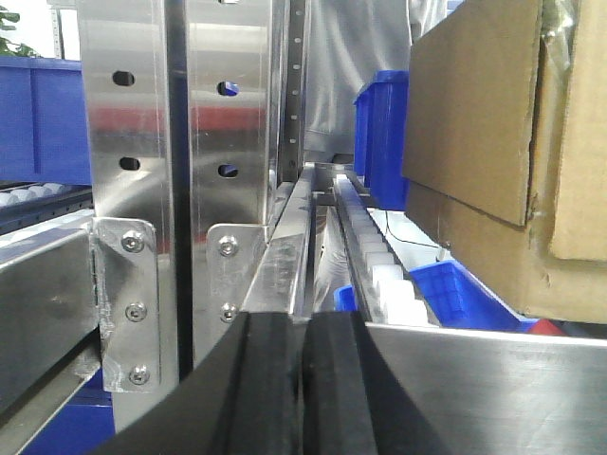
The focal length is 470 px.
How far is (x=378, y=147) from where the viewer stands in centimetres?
58.7

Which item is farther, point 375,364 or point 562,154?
point 562,154

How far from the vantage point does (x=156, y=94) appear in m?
0.253

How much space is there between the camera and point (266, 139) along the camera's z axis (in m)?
0.272

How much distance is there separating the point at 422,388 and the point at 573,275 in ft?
0.518

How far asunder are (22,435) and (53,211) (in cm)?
50.5

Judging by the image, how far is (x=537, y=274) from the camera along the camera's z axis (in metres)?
0.239

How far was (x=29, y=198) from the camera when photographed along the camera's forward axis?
63.0 centimetres

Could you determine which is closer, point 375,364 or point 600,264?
point 375,364

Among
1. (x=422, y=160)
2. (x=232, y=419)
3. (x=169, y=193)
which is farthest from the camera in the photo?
(x=422, y=160)

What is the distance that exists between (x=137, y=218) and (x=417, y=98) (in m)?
0.311

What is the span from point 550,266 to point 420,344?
0.153 m

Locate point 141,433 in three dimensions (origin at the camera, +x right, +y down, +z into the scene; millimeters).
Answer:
(-20, 30, 63)

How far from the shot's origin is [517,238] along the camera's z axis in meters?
0.256

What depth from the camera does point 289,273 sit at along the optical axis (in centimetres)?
22.4

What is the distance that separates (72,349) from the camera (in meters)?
0.280

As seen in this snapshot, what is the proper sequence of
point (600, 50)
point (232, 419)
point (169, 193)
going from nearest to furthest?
point (232, 419)
point (600, 50)
point (169, 193)

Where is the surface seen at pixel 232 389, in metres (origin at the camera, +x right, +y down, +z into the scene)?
(-0.010, 0.029, 0.075)

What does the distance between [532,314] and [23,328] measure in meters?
0.259

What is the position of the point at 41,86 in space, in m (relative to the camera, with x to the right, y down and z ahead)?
(-0.345, -0.165, 0.645)

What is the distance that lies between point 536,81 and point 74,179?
726 mm

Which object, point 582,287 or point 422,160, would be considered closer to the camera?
point 582,287

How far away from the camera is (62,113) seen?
2.210ft
